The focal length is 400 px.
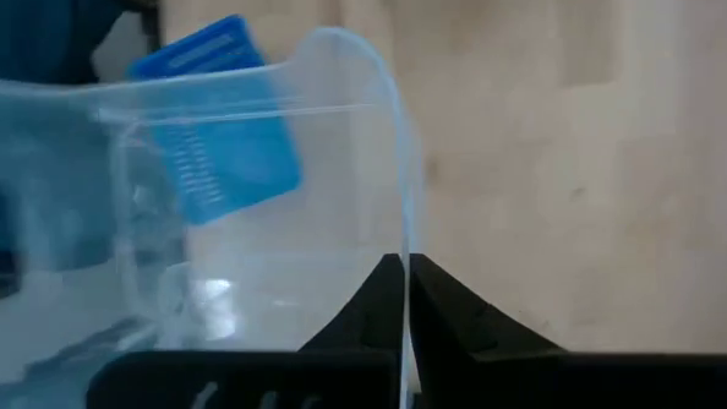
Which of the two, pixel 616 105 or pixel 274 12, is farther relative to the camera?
pixel 274 12

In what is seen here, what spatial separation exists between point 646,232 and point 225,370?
0.41 m

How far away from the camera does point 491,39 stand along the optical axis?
34.9cm

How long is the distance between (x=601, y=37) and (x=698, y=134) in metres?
0.12

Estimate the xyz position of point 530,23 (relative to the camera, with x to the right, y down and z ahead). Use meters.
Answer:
(0.145, -0.157, 0.342)

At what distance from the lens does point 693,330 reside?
1.142 feet

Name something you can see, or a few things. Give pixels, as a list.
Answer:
- clear basket (252, 200)

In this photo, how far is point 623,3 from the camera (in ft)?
1.08

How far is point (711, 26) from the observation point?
32.0cm

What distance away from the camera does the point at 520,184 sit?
0.36 m

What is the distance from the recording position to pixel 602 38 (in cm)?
33.4

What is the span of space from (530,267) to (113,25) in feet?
1.56

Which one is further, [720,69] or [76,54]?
[76,54]

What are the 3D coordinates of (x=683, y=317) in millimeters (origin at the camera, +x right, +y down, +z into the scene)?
(283, 100, 348)

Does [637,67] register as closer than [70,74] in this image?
Yes

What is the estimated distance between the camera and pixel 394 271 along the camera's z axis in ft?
0.30

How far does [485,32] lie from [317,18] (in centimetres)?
15.5

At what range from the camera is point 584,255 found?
0.36 m
